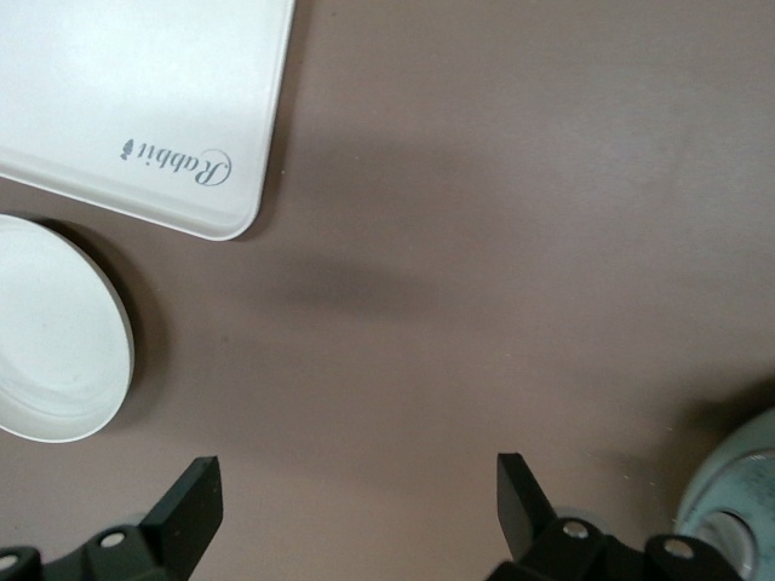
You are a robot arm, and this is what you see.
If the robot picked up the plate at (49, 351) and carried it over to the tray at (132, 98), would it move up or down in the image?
Up.
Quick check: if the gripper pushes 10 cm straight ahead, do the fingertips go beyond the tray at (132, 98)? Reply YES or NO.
NO.
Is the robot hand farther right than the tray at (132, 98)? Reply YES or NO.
YES.
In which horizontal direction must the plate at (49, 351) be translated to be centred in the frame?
Right.
